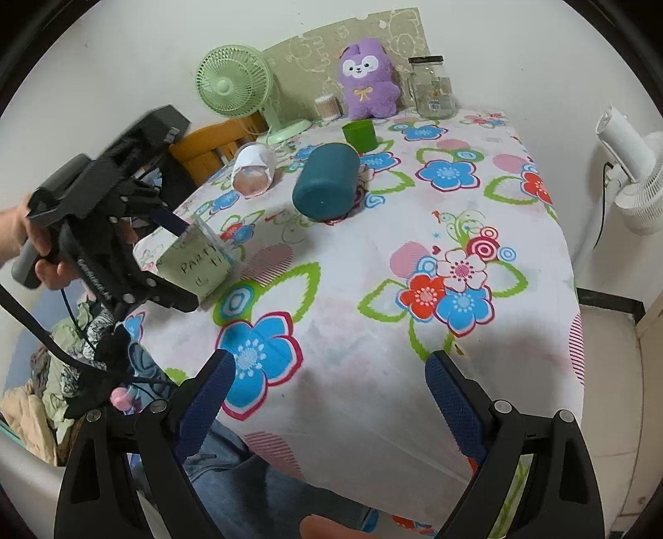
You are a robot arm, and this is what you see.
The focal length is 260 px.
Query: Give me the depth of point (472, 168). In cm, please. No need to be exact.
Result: The z-distance from the camera to point (472, 168) is 26 cm.
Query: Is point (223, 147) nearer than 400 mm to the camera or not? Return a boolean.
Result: false
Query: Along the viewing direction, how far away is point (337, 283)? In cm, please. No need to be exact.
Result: From where the picture was taken, point (337, 283) is about 21 cm away.
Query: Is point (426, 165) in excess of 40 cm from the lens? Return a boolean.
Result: false
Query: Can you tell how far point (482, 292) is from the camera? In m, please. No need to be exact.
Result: Looking through the camera, point (482, 292) is about 0.16 m away.
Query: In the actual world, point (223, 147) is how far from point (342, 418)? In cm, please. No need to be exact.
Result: The actual distance between point (223, 147) and point (342, 418) is close to 103 cm.
